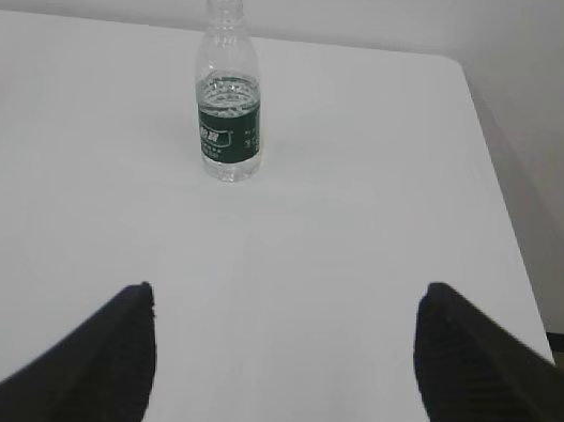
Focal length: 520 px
Pick the nearer of pixel [182, 37] and pixel [100, 200]. Pixel [100, 200]
